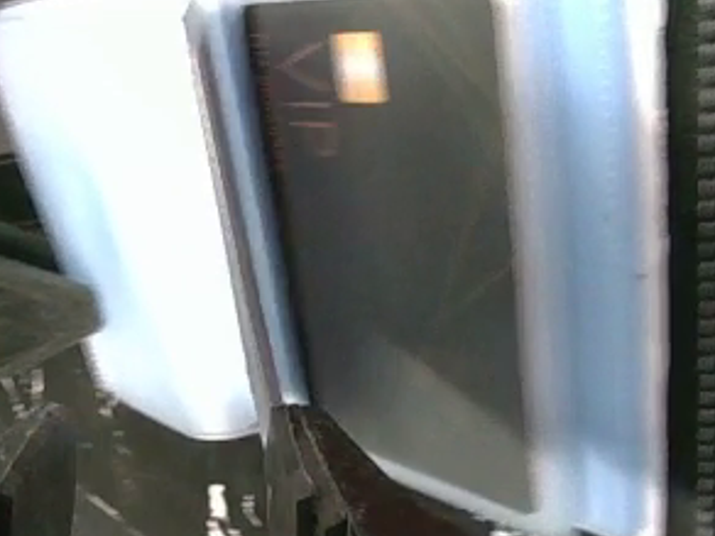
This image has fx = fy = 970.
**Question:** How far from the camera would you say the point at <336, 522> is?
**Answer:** 3.8 in

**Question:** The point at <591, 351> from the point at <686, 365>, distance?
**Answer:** 0.5 in

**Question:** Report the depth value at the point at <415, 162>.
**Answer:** 5.9 in

